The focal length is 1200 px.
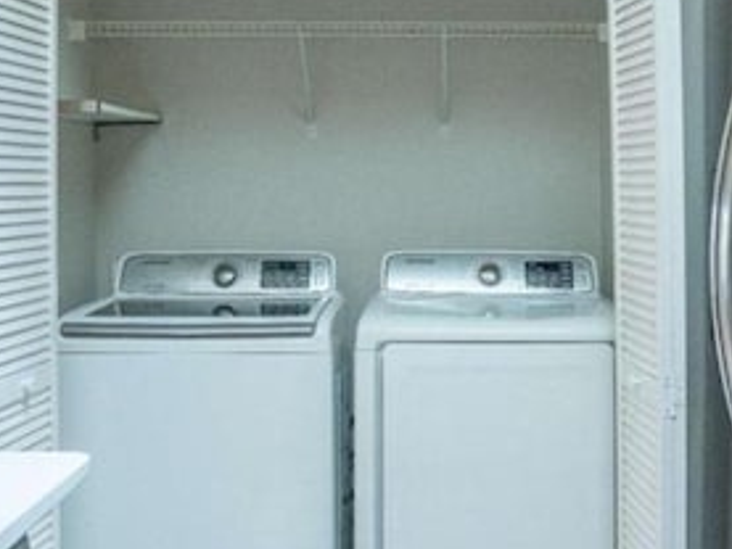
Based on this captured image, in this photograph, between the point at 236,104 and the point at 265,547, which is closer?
the point at 265,547

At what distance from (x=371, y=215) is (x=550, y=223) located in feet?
1.78

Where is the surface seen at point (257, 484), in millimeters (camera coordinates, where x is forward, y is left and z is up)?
(2793, 256, -496)

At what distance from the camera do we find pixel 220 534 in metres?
2.79

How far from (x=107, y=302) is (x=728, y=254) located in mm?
1704

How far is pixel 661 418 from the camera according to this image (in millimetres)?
2437

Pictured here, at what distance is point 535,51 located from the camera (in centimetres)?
368

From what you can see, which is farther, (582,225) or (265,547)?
(582,225)

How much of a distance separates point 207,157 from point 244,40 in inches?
14.4

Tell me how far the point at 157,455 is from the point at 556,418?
0.94 m

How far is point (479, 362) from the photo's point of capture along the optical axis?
281 cm

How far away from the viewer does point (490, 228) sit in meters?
3.68

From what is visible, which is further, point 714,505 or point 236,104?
point 236,104

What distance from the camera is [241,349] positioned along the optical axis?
2.80 metres

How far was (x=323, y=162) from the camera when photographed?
12.1ft

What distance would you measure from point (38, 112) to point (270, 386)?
2.67ft

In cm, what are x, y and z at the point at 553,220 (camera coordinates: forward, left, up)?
(368, -56, 16)

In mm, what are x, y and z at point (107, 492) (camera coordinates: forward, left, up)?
(2788, 615, -517)

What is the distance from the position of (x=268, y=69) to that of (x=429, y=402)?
1335 millimetres

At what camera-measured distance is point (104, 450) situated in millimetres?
2791

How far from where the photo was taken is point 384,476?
2816 mm
